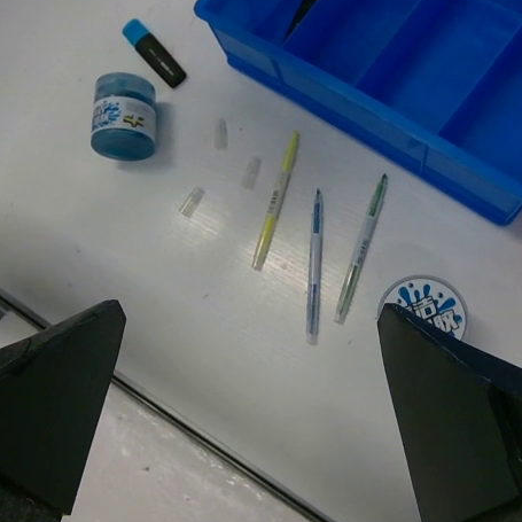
(1) The blue pen seen at x=316, y=246: left or right of the hand?
Solution: Right.
(2) Estimate the left/right move needed to align the gripper with the green pen seen at x=372, y=218. Measure in inches. No need to be exact.
Solution: Right 4 in.
(3) The yellow pen seen at x=277, y=200, relative to the gripper: left side or right side?
Solution: Right.
(4) How far forward along the approach axis does the yellow pen seen at x=277, y=200 sit relative to the gripper's fingertips (inches)? No need to be exact.
Solution: 10 in.
(5) Would moving the gripper 10 in in its pointing direction leave it still before the blue pen seen at x=316, y=246?
Solution: No.
